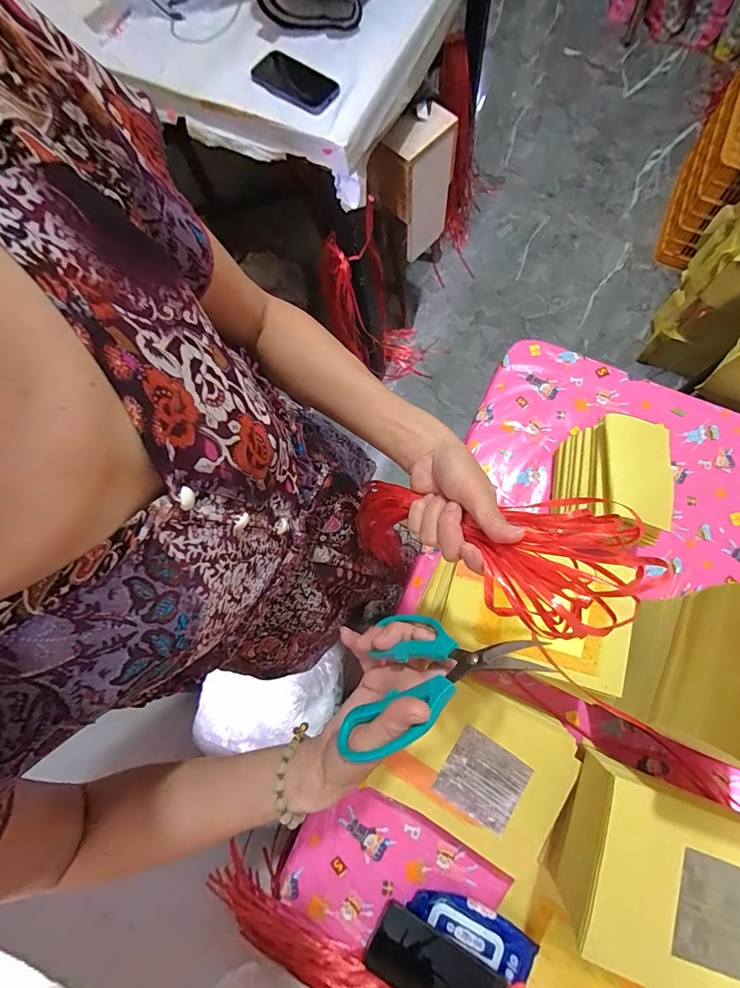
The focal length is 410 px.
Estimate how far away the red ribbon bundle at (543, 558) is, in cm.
34.7
